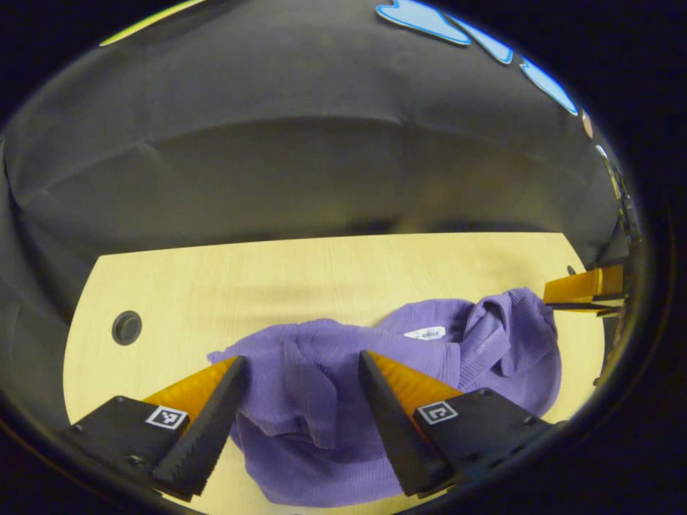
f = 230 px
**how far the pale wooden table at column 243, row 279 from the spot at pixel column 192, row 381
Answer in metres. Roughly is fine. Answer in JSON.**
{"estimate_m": 0.21}

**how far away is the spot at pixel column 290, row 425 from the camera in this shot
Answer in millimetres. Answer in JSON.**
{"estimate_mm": 109}

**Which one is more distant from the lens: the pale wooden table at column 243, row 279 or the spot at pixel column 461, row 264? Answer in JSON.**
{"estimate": "spot at pixel column 461, row 264"}

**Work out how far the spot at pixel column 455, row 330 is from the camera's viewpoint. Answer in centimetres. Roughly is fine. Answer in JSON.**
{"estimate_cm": 24}

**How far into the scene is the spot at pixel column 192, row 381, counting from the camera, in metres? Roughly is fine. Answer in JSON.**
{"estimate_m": 0.08}

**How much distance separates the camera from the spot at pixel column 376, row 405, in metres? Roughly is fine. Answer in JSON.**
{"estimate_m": 0.09}

